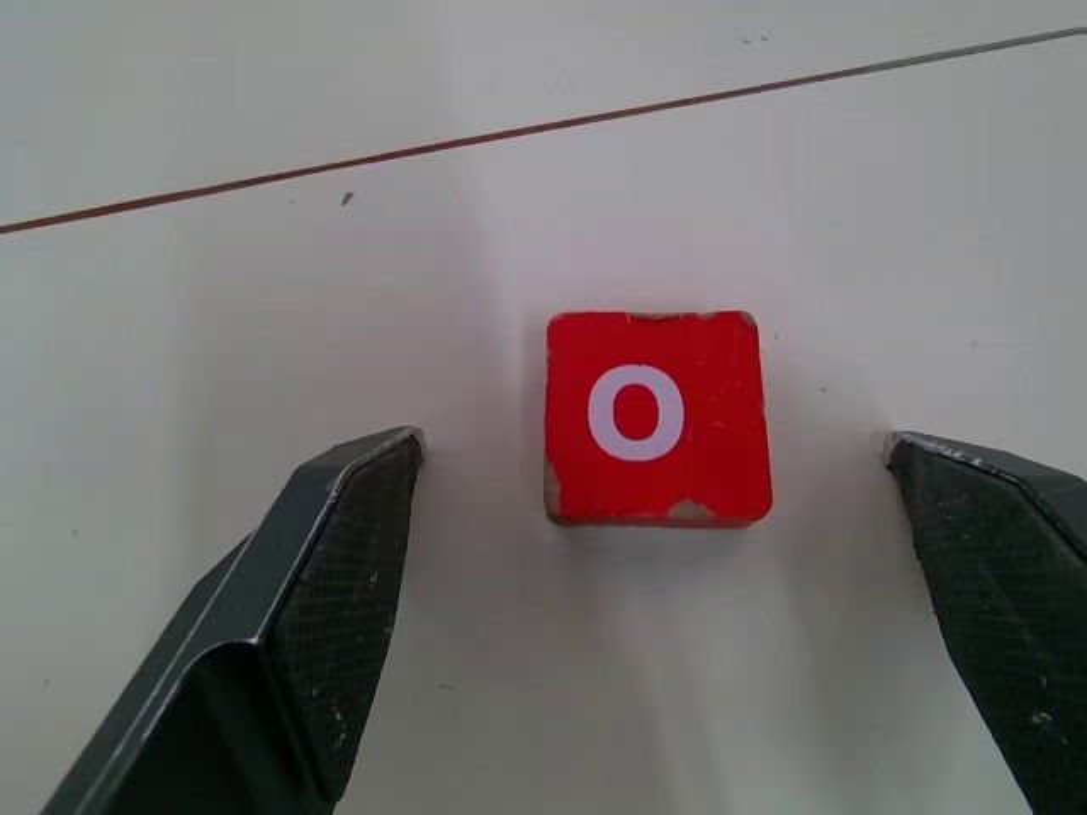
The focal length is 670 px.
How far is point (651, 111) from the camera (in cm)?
12.7
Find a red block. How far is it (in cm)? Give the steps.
Position in the image: (654, 394)
Edge pixels: (546, 419), (763, 419)
Size in the image = 763 - 546 = 217 px
Actual size ≈ 3.1 cm
Distance = focal length · actual size / size in the image = 670 · 3.1 / 217 = 9.6 cm
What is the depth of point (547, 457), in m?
0.09
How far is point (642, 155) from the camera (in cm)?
12.3
